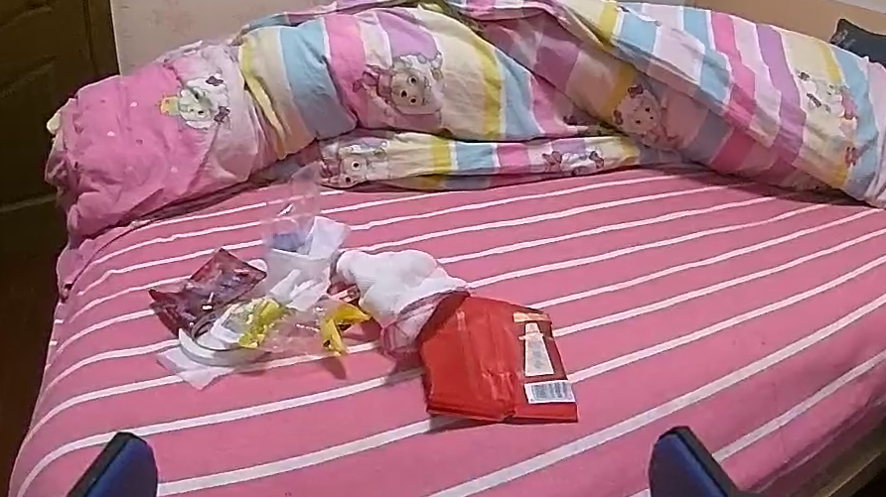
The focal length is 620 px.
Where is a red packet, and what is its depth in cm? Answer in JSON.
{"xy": [488, 354], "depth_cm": 55.1}
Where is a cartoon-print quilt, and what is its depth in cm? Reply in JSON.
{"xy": [432, 77], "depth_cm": 91.2}
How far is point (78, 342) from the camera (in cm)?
63.0
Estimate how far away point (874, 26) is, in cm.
132.6
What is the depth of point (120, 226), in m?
0.890
